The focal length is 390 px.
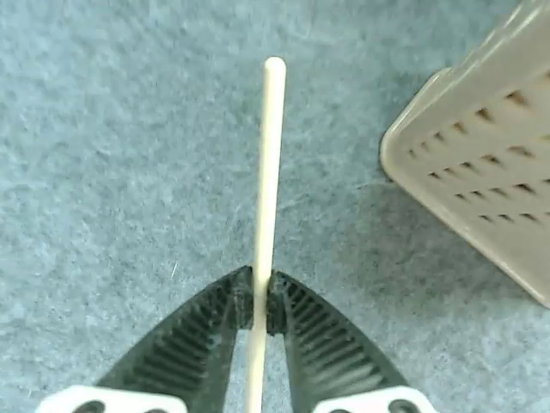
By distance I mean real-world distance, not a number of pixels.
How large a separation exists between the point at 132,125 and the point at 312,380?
0.176 meters

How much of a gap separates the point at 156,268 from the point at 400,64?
0.176 metres

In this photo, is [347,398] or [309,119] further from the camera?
[309,119]

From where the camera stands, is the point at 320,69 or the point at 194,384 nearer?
the point at 194,384

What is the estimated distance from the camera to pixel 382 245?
21.5 centimetres

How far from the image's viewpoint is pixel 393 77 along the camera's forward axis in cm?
22.0

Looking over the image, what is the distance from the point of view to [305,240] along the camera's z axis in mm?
213

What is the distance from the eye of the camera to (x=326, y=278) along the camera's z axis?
0.699ft

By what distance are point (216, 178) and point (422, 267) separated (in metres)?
0.124

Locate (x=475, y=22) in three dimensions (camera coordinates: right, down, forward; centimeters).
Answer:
(11.0, -10.6, 22.3)

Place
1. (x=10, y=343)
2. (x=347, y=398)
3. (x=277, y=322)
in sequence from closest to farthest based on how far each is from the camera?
(x=347, y=398), (x=277, y=322), (x=10, y=343)

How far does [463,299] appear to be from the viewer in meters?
0.216

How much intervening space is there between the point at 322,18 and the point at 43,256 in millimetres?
199

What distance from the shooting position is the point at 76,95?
21.0 cm

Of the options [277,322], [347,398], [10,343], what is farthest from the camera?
[10,343]

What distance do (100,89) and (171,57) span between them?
0.137 feet

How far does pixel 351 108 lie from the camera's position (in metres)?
0.218

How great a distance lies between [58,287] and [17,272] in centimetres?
2.3

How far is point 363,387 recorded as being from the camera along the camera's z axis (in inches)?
3.16

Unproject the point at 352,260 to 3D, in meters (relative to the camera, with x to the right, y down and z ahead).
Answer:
(0.037, 0.029, 0.214)

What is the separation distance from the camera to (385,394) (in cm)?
7.5

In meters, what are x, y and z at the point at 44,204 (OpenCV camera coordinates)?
(-0.128, -0.001, 0.207)

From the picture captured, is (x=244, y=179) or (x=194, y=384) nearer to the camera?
(x=194, y=384)
